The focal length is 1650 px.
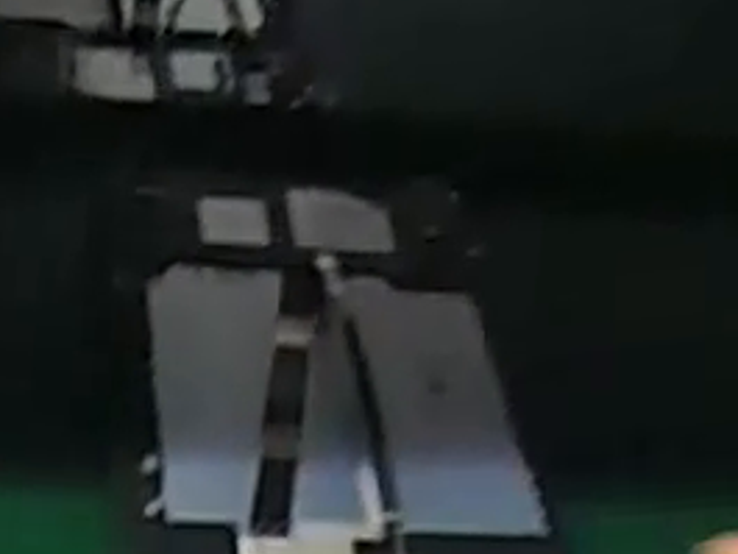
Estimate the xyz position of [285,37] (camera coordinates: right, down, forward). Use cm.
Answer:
(-4.1, -11.4, 80.3)

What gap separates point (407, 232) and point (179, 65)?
0.155 m

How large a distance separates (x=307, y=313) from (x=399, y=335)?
0.038m

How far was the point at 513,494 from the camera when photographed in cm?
58.7

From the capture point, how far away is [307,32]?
81.2cm

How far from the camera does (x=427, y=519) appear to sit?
56.7cm

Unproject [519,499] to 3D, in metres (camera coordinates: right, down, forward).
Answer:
(0.052, 0.078, 0.587)

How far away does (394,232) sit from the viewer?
2.250 ft

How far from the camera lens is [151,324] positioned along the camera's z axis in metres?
0.616

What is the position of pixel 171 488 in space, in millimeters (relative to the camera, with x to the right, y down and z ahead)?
(-67, 72, 556)

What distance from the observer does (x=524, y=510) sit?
584mm

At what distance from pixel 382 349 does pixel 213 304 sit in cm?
6.6

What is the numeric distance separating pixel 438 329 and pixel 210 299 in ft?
0.296

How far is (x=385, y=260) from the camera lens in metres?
0.681

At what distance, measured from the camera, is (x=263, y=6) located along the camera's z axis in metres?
0.824

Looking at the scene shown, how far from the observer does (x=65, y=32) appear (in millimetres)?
771
